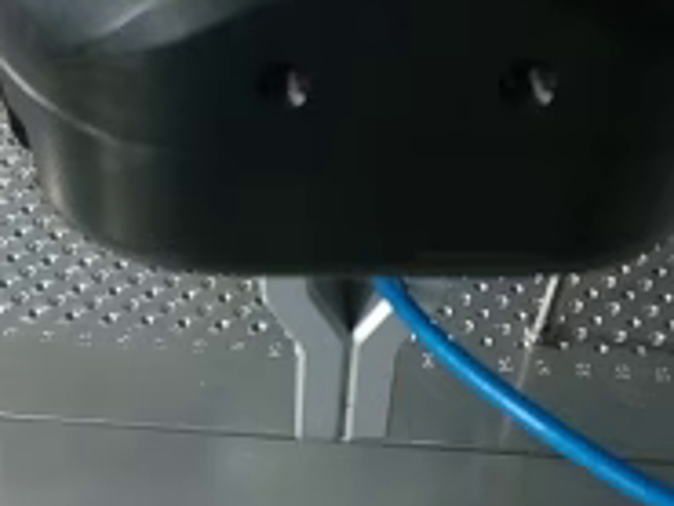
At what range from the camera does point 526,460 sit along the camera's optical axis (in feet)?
1.754

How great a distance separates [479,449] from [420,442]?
28 mm

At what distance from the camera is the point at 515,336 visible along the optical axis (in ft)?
1.940

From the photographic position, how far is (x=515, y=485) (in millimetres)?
522

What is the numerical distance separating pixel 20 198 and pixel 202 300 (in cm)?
13.6

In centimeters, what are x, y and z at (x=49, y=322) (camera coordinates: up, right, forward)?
(-3.6, -15.2, 57.4)

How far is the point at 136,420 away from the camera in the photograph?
53.3 cm

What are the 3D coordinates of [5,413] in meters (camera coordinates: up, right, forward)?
(-0.078, -0.163, 0.530)

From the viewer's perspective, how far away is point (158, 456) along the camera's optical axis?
1.701 ft

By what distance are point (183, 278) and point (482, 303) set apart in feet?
0.536

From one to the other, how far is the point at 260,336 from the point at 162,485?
105mm

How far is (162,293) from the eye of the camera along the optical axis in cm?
59.6

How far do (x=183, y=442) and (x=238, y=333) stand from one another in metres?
0.076

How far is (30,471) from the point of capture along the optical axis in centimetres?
50.7

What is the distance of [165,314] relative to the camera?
1.918 ft

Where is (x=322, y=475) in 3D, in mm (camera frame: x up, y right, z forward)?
(-105, -7, 518)

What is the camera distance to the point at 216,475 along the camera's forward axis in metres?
0.513
